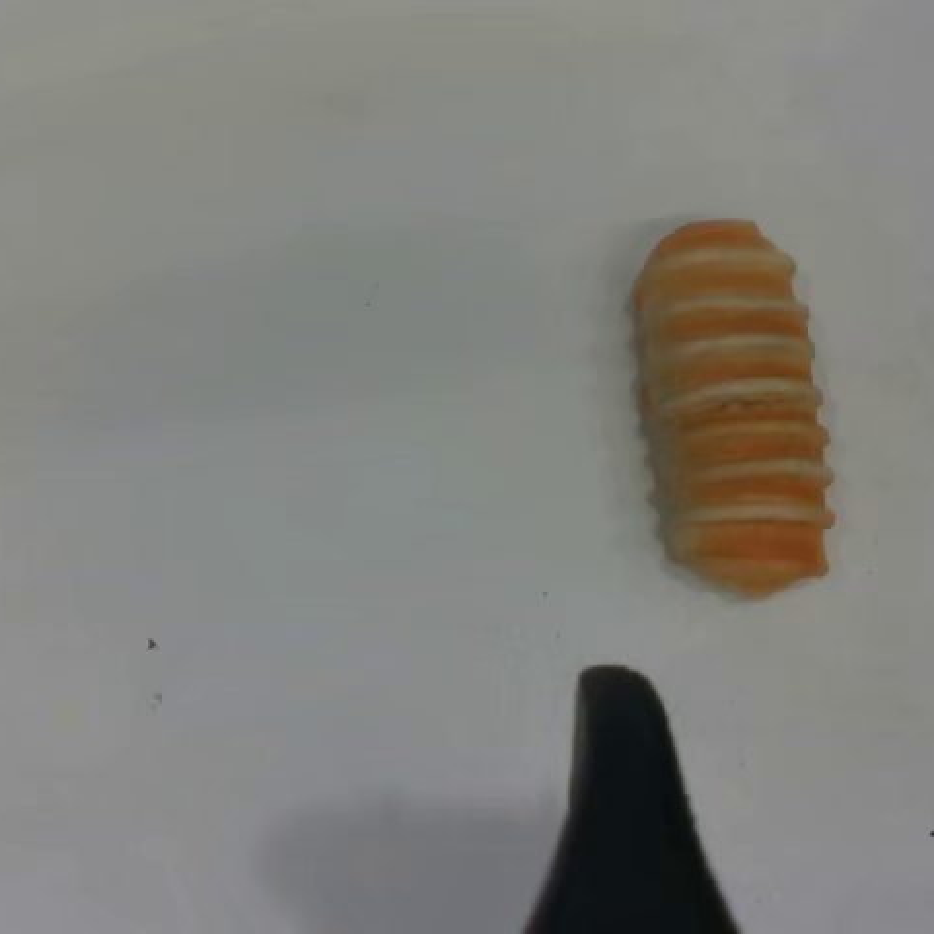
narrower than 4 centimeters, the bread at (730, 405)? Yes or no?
no
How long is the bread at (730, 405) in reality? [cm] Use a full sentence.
From one end to the other, the bread at (730, 405) is roughly 14.9 centimeters.
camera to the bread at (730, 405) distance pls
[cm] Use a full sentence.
The photo places the bread at (730, 405) at a depth of 44.0 centimeters.
